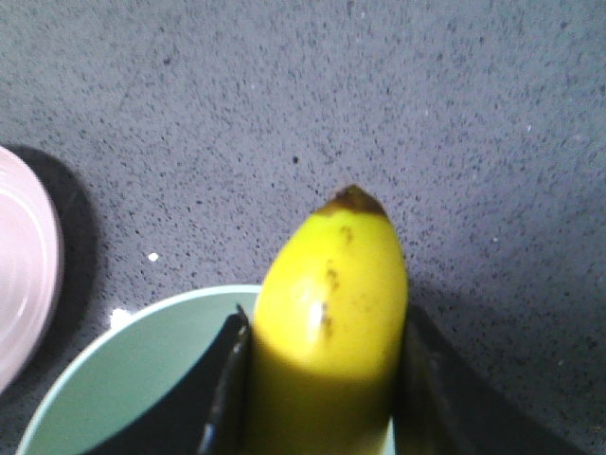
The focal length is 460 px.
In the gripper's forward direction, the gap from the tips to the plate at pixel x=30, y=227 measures 19.3 cm.
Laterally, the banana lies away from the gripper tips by 0.4 cm right.
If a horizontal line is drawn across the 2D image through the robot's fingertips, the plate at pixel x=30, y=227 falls above it.
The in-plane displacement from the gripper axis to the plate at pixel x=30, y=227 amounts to 18.1 cm left and 4.5 cm down.
